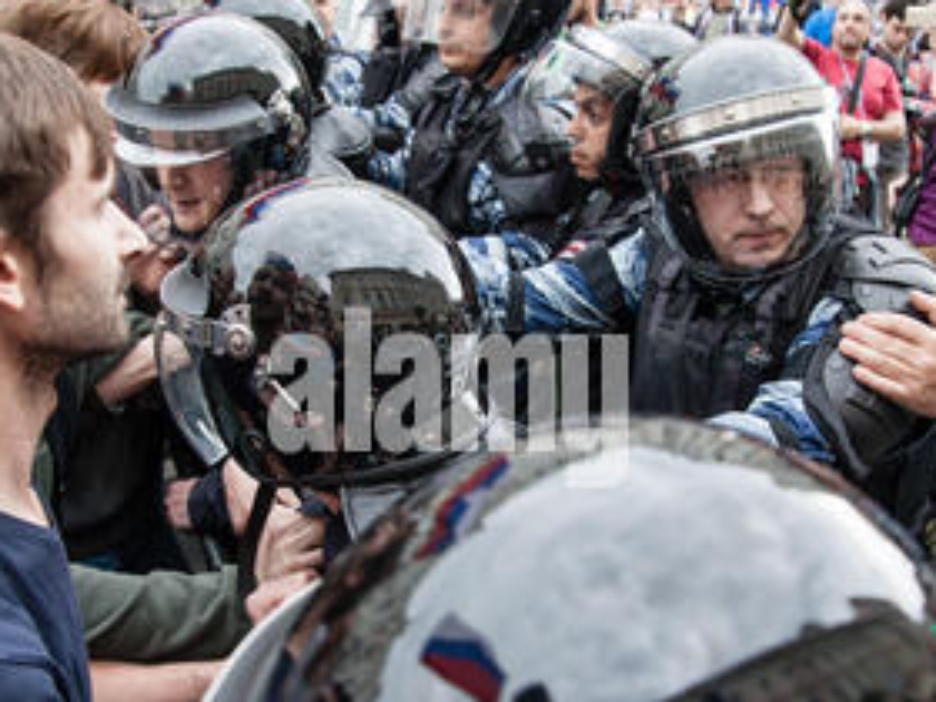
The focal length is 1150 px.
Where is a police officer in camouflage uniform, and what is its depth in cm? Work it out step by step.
Position in the image: (737, 262)
Edges: (680, 58), (797, 449)
Size in pixels = √((797 − 680)² + (449 − 58)²) = 408 px
Physical size ≈ 47.8 cm
Depth = focal length × physical size ÷ size in pixels = 1150 × 47.8 ÷ 408 = 134.7 cm
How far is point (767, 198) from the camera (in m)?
1.33
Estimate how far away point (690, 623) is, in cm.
54.5
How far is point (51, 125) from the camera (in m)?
0.91
